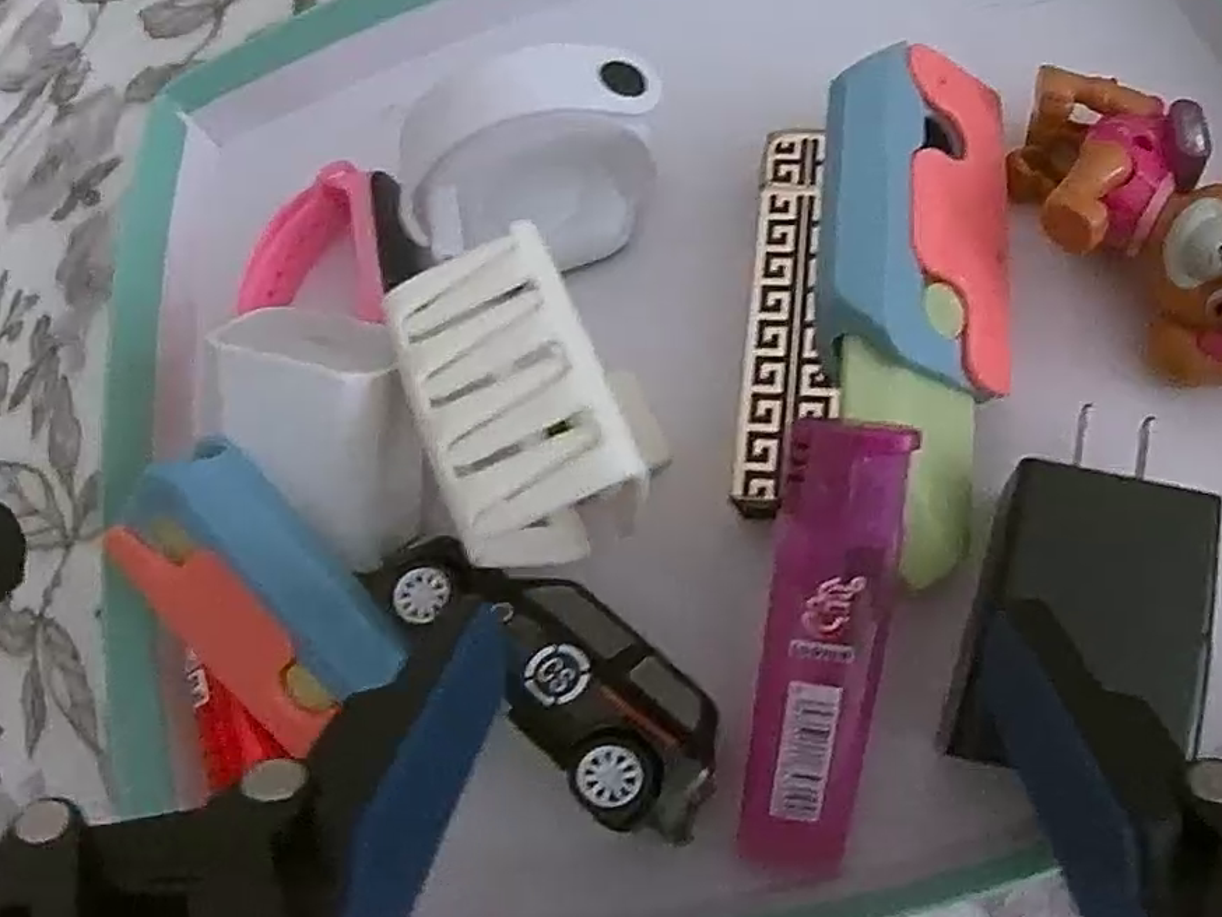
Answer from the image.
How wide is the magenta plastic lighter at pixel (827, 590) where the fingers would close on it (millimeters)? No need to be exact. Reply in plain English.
The magenta plastic lighter at pixel (827, 590): about 19 mm.
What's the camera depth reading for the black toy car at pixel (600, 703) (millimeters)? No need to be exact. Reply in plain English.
Depth: 129 mm.
